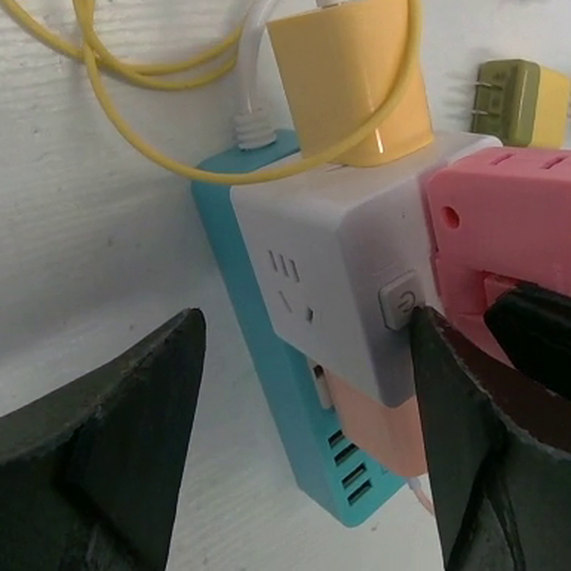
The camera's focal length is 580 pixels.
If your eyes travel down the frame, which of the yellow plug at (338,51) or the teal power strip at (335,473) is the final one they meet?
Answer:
the teal power strip
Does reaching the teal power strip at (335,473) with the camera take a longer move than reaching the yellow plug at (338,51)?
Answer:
yes
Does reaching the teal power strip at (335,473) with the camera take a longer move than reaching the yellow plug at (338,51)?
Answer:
yes
